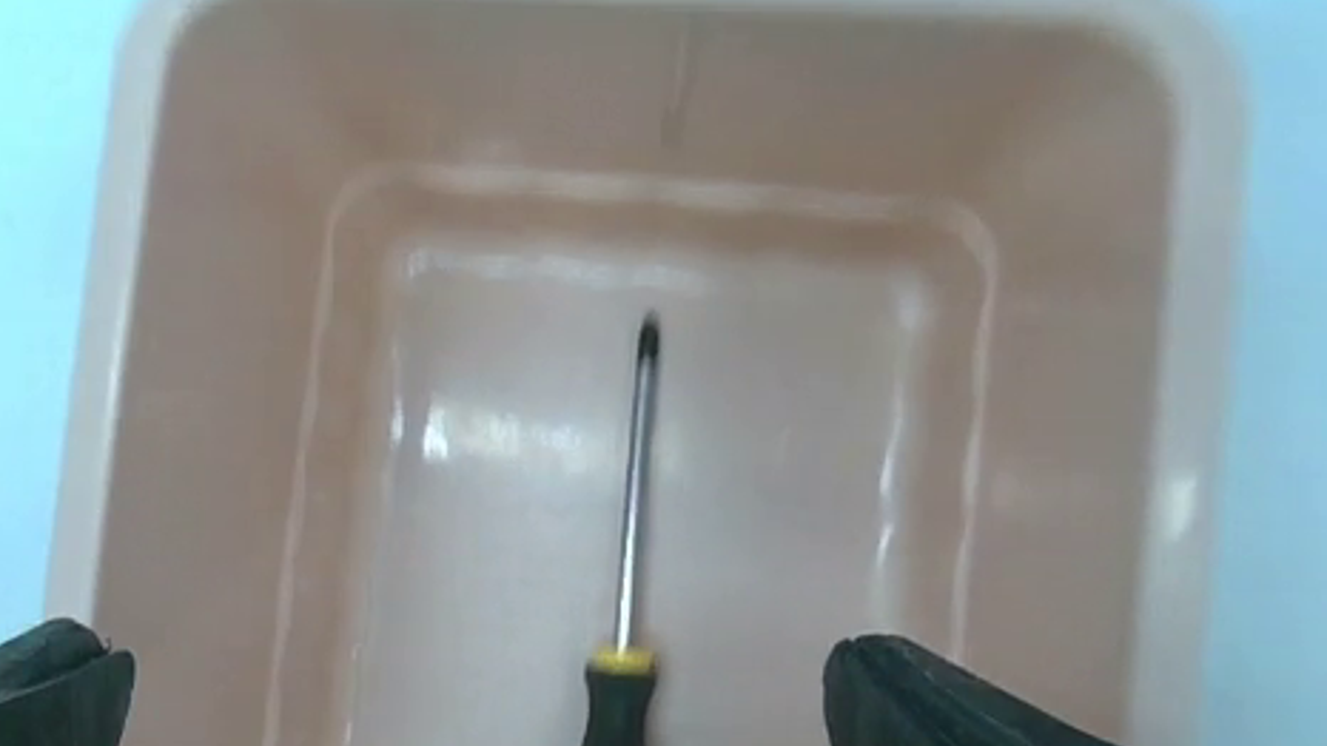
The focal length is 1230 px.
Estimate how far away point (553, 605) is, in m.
0.374
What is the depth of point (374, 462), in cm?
38.3
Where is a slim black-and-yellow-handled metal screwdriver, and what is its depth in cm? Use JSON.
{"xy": [619, 684], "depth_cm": 35.7}
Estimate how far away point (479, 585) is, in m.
0.378
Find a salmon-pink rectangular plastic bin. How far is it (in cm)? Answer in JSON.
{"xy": [152, 397], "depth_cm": 26.7}
